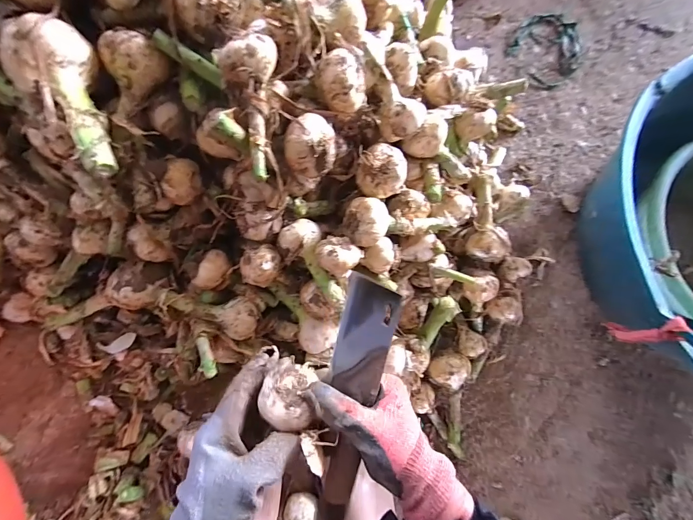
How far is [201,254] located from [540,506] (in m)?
0.623

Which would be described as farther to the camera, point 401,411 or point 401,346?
point 401,346

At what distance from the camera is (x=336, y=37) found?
0.311m

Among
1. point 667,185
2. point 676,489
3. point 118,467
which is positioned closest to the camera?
point 118,467

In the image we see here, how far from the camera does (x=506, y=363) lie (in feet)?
1.759

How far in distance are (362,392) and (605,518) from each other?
1.785ft

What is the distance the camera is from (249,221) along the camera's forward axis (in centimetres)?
34.1

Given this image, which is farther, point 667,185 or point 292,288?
point 667,185

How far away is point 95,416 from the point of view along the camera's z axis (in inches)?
17.06

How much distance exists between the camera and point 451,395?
0.481 metres

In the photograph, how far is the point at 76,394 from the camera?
0.438 m

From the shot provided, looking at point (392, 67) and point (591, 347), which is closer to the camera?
point (392, 67)

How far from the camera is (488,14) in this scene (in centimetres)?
62.3

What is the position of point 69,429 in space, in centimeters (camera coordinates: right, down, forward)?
(-38.2, 23.4, 43.4)

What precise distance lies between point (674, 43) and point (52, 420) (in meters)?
1.228

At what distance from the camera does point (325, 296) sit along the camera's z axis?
14.33 inches

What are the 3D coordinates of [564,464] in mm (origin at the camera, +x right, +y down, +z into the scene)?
(343, 324, 532)

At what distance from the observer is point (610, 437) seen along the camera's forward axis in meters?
0.547

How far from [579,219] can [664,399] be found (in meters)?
0.331

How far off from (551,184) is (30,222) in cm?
75.2

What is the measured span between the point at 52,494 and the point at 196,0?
610 mm

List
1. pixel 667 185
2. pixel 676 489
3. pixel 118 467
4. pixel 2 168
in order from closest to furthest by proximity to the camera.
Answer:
1. pixel 2 168
2. pixel 118 467
3. pixel 667 185
4. pixel 676 489

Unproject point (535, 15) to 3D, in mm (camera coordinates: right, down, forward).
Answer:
(350, -455, 627)
